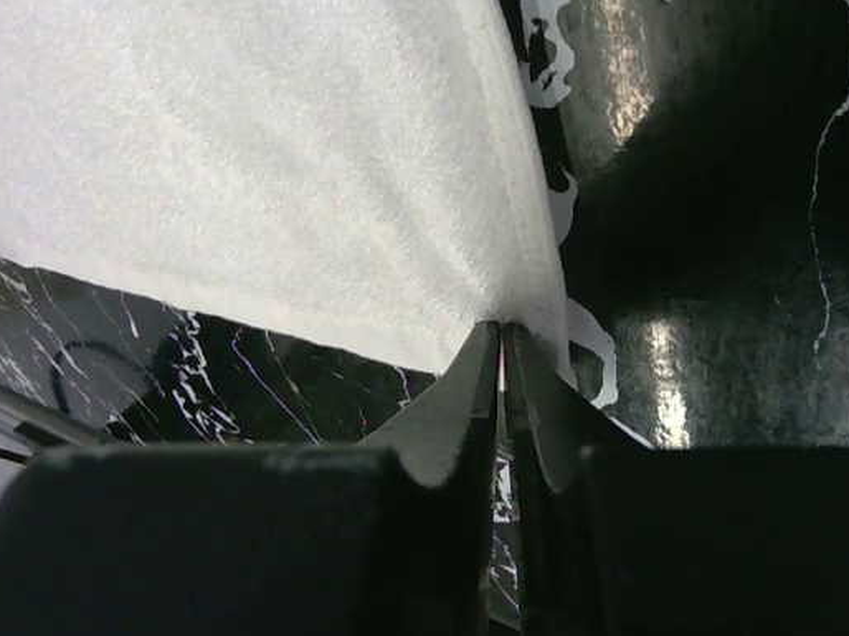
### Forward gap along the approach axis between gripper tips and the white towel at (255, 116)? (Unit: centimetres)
About 3.6 centimetres

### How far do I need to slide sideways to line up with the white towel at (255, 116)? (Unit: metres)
0.055 metres to the left

